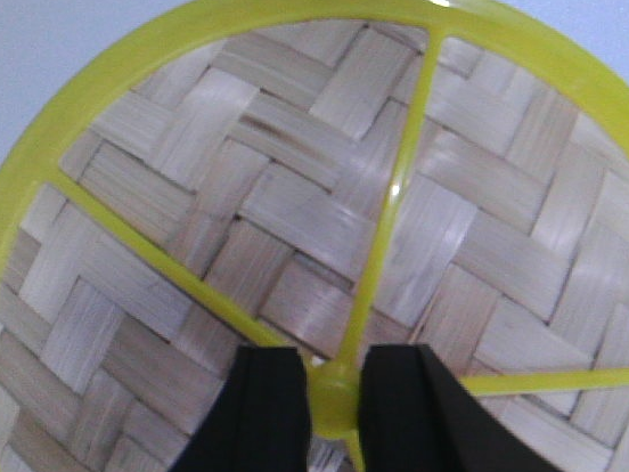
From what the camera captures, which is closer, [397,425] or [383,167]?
[397,425]

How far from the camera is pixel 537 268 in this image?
14.1 cm

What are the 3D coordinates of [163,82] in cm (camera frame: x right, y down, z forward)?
(-4.2, -4.3, 15.8)

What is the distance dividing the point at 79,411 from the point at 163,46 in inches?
3.89

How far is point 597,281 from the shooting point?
142mm

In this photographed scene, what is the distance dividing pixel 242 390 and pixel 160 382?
0.159 feet

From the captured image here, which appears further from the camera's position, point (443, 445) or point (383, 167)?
point (383, 167)

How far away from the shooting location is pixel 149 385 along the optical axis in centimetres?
13.8

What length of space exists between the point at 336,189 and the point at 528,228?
5.0 centimetres

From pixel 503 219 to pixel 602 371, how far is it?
0.144 feet

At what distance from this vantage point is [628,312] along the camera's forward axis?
14.1cm

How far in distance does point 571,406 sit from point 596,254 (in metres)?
0.039

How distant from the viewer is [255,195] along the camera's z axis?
5.63 inches

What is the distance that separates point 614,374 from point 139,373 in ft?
0.381

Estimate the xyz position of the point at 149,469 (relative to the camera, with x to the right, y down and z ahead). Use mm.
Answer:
(-39, 55, 135)

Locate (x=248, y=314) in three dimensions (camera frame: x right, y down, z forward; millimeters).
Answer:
(-16, 19, 136)

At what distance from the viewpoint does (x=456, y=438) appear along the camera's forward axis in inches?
3.19

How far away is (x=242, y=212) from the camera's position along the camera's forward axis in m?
0.142

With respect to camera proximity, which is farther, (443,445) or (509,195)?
(509,195)

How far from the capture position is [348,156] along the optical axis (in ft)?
0.473

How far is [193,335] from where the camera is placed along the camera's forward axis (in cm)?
13.8
